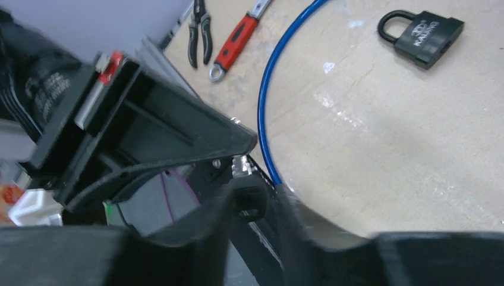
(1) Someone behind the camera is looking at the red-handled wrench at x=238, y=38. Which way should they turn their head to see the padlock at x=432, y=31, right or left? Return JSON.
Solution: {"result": "right"}
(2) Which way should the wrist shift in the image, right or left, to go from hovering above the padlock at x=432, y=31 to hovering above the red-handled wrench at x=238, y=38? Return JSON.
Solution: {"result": "left"}
